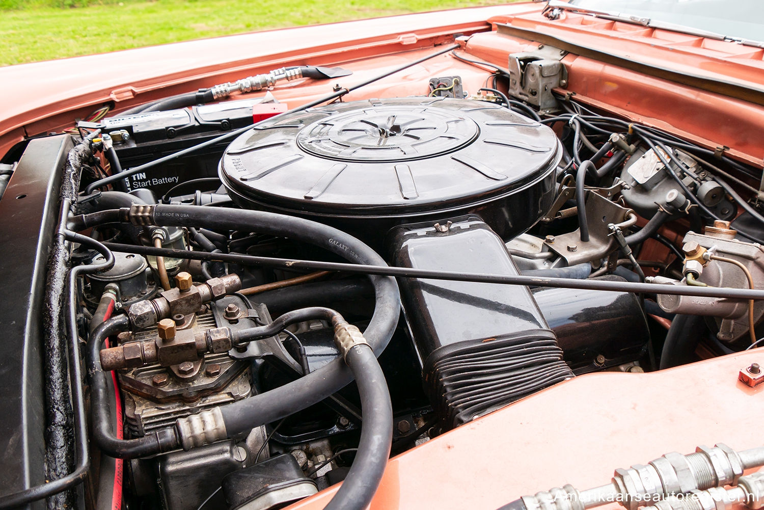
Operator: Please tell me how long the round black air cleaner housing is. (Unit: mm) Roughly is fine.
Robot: 396
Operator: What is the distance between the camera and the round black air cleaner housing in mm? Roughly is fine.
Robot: 831
